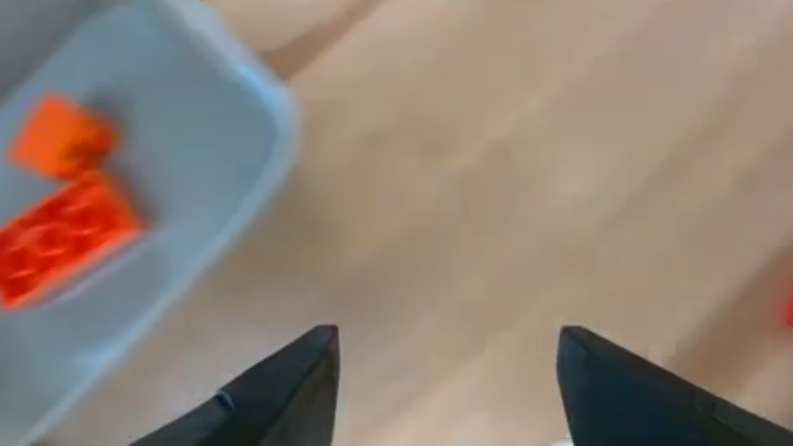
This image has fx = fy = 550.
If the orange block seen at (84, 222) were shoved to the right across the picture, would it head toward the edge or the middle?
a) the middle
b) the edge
a
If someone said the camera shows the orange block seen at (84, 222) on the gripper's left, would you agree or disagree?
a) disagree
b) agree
b
